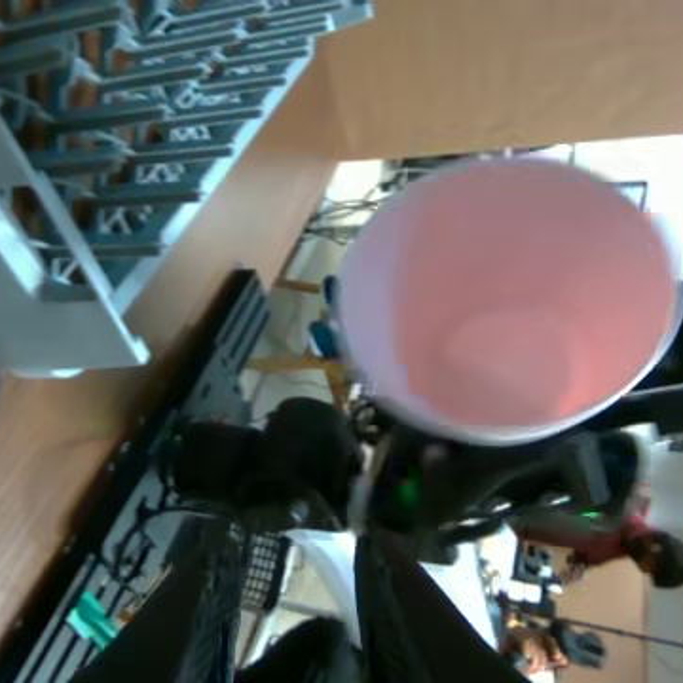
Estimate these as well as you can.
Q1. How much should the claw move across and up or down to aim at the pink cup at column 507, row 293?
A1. right 6.7 cm, then up 0.3 cm

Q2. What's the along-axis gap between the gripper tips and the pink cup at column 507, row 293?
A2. 10.6 cm

